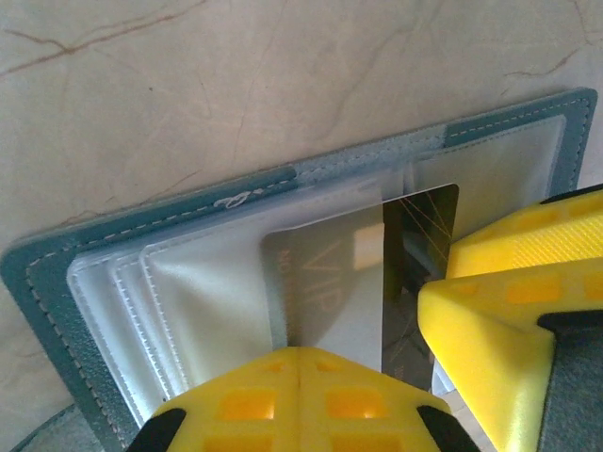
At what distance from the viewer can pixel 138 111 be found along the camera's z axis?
0.07 metres

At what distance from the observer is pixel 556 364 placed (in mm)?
61

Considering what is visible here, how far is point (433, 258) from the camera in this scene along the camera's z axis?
107mm

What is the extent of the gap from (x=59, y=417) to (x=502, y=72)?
0.14m

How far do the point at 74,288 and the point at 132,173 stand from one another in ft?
0.08

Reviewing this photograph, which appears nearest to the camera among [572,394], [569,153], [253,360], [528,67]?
[572,394]

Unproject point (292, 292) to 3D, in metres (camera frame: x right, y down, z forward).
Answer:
(-0.001, 0.015, 0.086)

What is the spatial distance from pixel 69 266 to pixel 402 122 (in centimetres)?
7.9

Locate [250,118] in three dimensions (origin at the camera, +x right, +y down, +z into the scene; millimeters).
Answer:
(-9, -22, 75)

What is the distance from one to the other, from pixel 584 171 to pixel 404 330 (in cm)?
9.2

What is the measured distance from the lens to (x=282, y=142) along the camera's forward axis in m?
0.08

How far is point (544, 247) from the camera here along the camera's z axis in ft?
0.32

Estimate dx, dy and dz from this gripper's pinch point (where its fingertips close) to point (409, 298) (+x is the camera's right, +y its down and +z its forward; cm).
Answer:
(3.2, -1.5, 1.4)

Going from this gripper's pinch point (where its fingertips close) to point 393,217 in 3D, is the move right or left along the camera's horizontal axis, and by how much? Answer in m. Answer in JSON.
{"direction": "right", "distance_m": 0.024}

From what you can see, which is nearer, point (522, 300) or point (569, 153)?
point (522, 300)

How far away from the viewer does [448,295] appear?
0.09m

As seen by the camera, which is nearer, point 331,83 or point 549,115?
point 331,83

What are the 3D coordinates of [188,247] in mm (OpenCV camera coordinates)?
(-21, 4, 74)

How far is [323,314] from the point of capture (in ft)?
0.30

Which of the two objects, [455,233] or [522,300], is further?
[455,233]

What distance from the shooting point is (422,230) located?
10.1 cm

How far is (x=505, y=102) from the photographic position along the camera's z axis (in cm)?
10.4

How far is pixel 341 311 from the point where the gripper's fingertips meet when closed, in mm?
18

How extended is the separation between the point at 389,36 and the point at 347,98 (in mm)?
16

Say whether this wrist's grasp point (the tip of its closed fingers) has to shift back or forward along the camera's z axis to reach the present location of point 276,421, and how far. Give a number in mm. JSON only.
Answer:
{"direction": "back", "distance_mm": 33}

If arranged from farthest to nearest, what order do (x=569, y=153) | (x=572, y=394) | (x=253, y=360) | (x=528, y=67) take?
(x=569, y=153) > (x=528, y=67) > (x=253, y=360) > (x=572, y=394)
